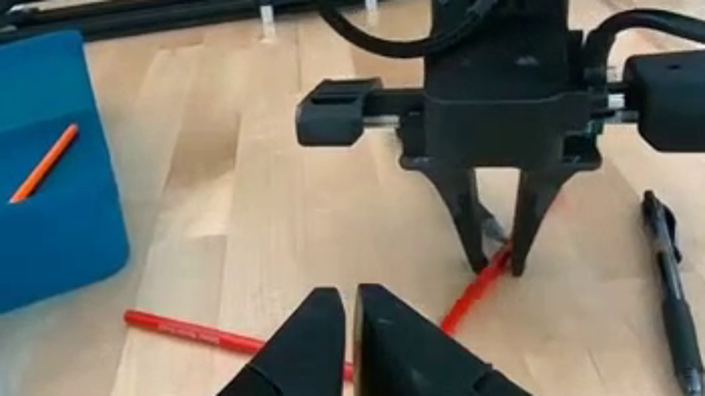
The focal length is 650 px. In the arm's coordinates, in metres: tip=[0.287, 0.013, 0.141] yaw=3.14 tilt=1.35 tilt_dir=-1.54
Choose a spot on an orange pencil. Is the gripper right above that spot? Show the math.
Orange pencil: at (53, 155)
Going straight down, the gripper lands: below the image
Offset right in the image ≈ -0.202 m
Offset up in the image ≈ 0.332 m
Image right, in the arm's axes = (cos(yaw), sin(yaw)) = (cos(3.14), sin(3.14)) = (-1.000, 0.002)
Image up, in the arm's axes = (-sin(yaw), cos(yaw)) = (-0.002, -1.000)
Move = offset right × image right + offset up × image up = -0.202 × (-1.000, 0.002) + 0.332 × (-0.002, -1.000) = (0.201, -0.332) m
Target = tip + move = (0.287, 0.013) + (0.201, -0.332) = (0.488, -0.319) m
Distance to move = √(0.201² + (-0.332)²) = 0.388 m
Lined up (within 0.02 m)? 0.388 ≥ 0.02, so no
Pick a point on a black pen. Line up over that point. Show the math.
Black pen: at (659, 218)
Going straight down, the gripper lands: below the image
Offset right in the image ≈ 0.163 m
Offset up in the image ≈ 0.194 m
Image right, in the arm's axes = (cos(yaw), sin(yaw)) = (cos(3.14), sin(3.14)) = (-1.000, 0.002)
Image up, in the arm's axes = (-sin(yaw), cos(yaw)) = (-0.002, -1.000)
Move = offset right × image right + offset up × image up = 0.163 × (-1.000, 0.002) + 0.194 × (-0.002, -1.000) = (-0.163, -0.194) m
Target = tip + move = (0.287, 0.013) + (-0.163, -0.194) = (0.124, -0.181) m
Distance to move = √((-0.163)² + (-0.194)²) = 0.253 m
Lined up already (within 0.02 m)? 0.253 ≥ 0.02, so no
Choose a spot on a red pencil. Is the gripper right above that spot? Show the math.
Red pencil: at (183, 328)
Going straight down, the gripper lands: below the image
Offset right in the image ≈ -0.083 m
Offset up in the image ≈ 0.156 m
Image right, in the arm's axes = (cos(yaw), sin(yaw)) = (cos(3.14), sin(3.14)) = (-1.000, 0.002)
Image up, in the arm's axes = (-sin(yaw), cos(yaw)) = (-0.002, -1.000)
Move = offset right × image right + offset up × image up = -0.083 × (-1.000, 0.002) + 0.156 × (-0.002, -1.000) = (0.083, -0.156) m
Target = tip + move = (0.287, 0.013) + (0.083, -0.156) = (0.370, -0.143) m
Distance to move = √(0.083² + (-0.156)²) = 0.177 m
Lined up (within 0.02 m)? 0.177 ≥ 0.02, so no
